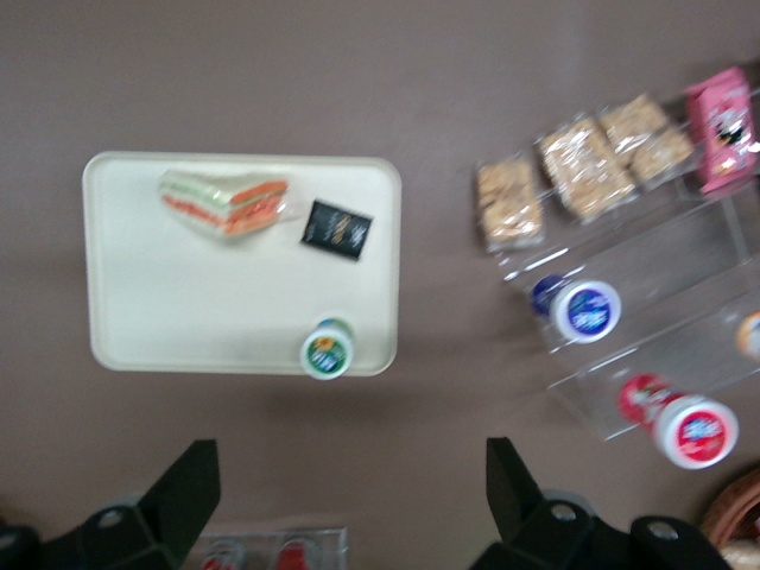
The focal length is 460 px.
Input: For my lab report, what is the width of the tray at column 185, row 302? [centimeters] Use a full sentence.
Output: The true width of the tray at column 185, row 302 is 27.0 cm.
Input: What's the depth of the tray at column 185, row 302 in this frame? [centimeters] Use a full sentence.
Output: From where the picture was taken, the tray at column 185, row 302 is about 57.3 cm away.
